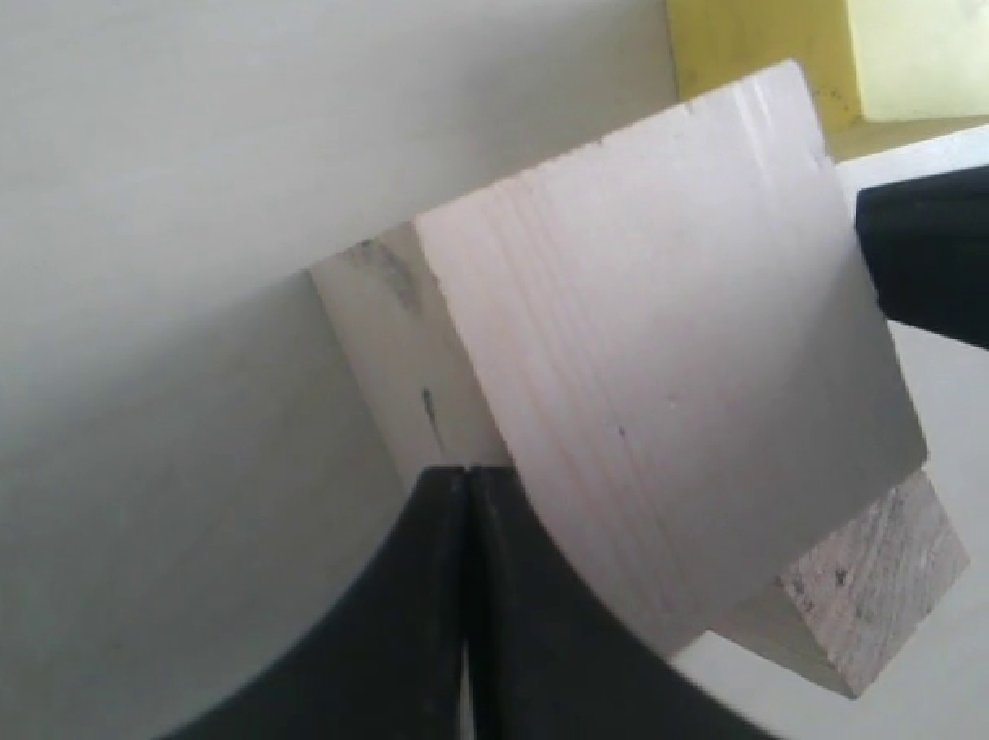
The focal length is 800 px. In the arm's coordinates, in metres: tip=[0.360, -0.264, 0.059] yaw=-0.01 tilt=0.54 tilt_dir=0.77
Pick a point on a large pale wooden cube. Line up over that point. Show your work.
Large pale wooden cube: pixel (665, 352)
Where the gripper would land: (345, 451)
Error right in the picture: about 0.033 m
Error up in the picture: about 0.026 m
Picture right, in the arm's axes = (cos(yaw), sin(yaw)) = (cos(-0.01), sin(-0.01)) = (1.000, -0.010)
Picture up, in the arm's axes = (-sin(yaw), cos(yaw)) = (0.010, 1.000)
Move = error right * picture right + error up * picture up = 0.033 * (1.000, -0.010) + 0.026 * (0.010, 1.000) = (0.033, 0.026) m
Goal = tip + move = (0.360, -0.264) + (0.033, 0.026) = (0.393, -0.238) m
Length of the move = sqrt(0.033^2 + 0.026^2) = 0.042 m
Lined up to begin with (within 0.02 m)? 0.042 >= 0.02, so no
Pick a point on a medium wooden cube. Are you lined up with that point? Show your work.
Medium wooden cube: pixel (861, 594)
Where the gripper would land: (345, 451)
Error right in the picture: about 0.106 m
Error up in the picture: about -0.030 m
Picture right, in the arm's axes = (cos(yaw), sin(yaw)) = (cos(-0.01), sin(-0.01)) = (1.000, -0.010)
Picture up, in the arm's axes = (-sin(yaw), cos(yaw)) = (0.010, 1.000)
Move = error right * picture right + error up * picture up = 0.106 * (1.000, -0.010) + (-0.030) * (0.010, 1.000) = (0.106, -0.031) m
Goal = tip + move = (0.360, -0.264) + (0.106, -0.031) = (0.466, -0.295) m
Length of the move = sqrt(0.106^2 + (-0.031)^2) = 0.110 m
Lined up (within 0.02 m)? 0.110 >= 0.02, so no
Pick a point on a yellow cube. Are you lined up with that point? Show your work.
Yellow cube: pixel (820, 36)
Where the gripper would land: (345, 451)
Error right in the picture: about 0.097 m
Error up in the picture: about 0.096 m
Picture right, in the arm's axes = (cos(yaw), sin(yaw)) = (cos(-0.01), sin(-0.01)) = (1.000, -0.010)
Picture up, in the arm's axes = (-sin(yaw), cos(yaw)) = (0.010, 1.000)
Move = error right * picture right + error up * picture up = 0.097 * (1.000, -0.010) + 0.096 * (0.010, 1.000) = (0.098, 0.095) m
Goal = tip + move = (0.360, -0.264) + (0.098, 0.095) = (0.458, -0.169) m
Length of the move = sqrt(0.098^2 + 0.095^2) = 0.136 m
Lined up (within 0.02 m)? 0.136 >= 0.02, so no
